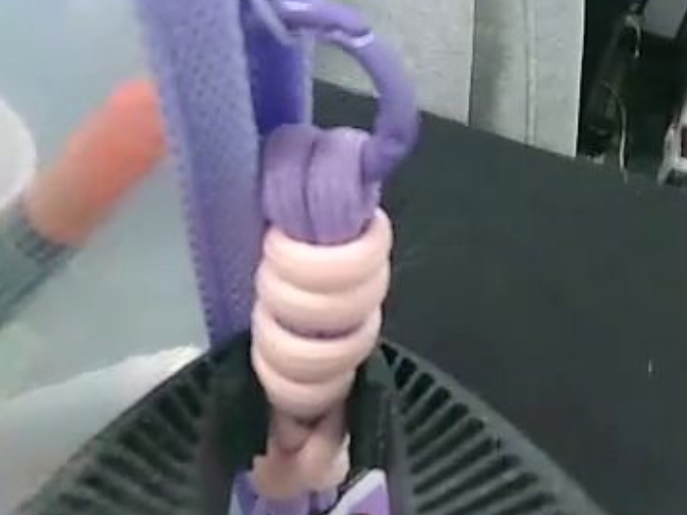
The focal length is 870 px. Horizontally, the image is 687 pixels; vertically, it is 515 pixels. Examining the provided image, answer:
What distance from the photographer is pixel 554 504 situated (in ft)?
0.31

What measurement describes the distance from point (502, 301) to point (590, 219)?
0.215 feet

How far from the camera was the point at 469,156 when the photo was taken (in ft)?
1.25

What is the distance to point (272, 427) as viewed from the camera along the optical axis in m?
0.13

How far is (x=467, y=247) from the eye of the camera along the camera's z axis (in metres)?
0.34

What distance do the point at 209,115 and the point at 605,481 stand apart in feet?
0.70

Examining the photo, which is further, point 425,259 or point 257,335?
point 425,259

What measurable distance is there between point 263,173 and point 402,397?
3.5 centimetres

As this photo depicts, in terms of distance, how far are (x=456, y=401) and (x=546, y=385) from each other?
192 mm

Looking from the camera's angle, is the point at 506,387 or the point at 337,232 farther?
the point at 506,387

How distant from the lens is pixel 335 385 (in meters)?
0.12

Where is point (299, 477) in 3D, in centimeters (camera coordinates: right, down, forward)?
(-0.6, 3.2, 13.0)

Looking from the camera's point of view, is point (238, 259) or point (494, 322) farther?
point (494, 322)

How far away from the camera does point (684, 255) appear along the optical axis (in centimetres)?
34.7

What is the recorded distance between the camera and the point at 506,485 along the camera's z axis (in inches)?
3.88

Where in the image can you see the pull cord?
(318, 305)

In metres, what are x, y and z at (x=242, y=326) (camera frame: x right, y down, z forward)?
(-0.015, 0.010, 0.129)

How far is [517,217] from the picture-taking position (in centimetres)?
35.6
